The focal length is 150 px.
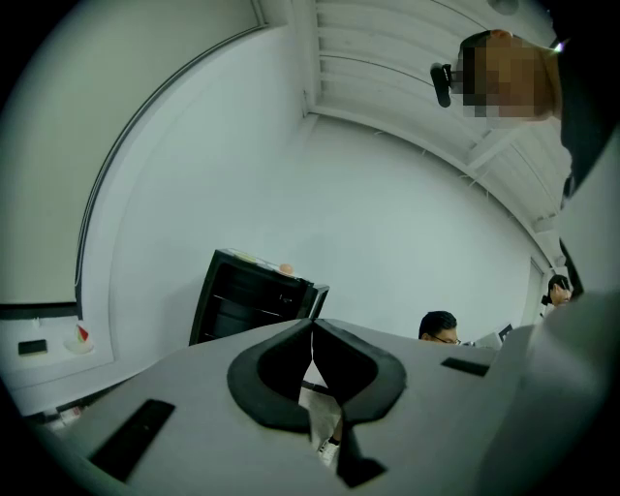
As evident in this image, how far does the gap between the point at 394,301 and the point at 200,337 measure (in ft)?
4.478

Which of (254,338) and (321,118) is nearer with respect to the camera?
(254,338)

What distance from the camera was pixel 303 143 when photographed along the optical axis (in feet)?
4.333

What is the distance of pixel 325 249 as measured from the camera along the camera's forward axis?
1216 millimetres

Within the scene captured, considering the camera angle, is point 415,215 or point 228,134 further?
point 415,215

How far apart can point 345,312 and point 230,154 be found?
1.431 meters

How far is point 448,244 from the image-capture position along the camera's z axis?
1.170m

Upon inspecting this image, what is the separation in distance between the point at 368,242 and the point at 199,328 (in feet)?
4.093

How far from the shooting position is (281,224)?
4.087ft

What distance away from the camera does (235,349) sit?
0.207ft

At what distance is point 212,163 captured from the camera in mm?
662

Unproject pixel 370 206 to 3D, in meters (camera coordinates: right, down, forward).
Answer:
(0.533, -0.364, 1.239)

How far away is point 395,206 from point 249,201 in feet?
4.283

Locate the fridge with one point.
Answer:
[246, 300]

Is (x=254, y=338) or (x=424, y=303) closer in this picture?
(x=254, y=338)

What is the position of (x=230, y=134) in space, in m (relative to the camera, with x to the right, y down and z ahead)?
(-0.479, -0.668, 0.671)

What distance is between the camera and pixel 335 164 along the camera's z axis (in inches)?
51.05

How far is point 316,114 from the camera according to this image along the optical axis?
135.6cm
